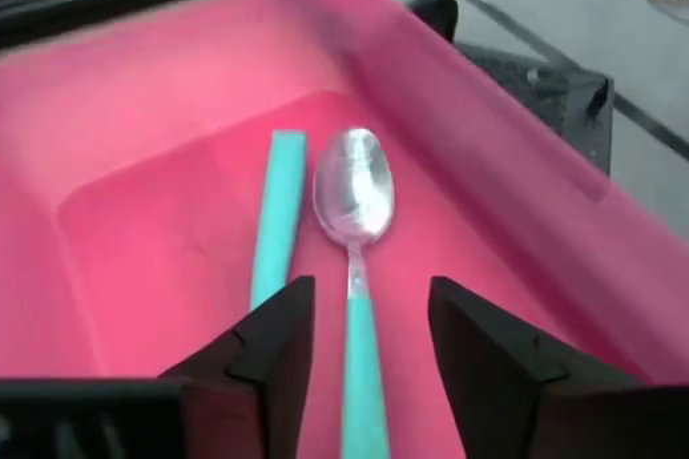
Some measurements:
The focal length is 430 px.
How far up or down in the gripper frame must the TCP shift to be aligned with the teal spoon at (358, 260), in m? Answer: Down 0.027 m.
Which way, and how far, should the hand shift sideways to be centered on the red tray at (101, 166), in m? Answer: Left 0.127 m.
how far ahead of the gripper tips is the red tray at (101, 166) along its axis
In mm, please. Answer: 115 mm.
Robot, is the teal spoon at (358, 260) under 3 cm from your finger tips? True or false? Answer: False.
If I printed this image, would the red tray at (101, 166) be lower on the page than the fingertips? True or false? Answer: False.
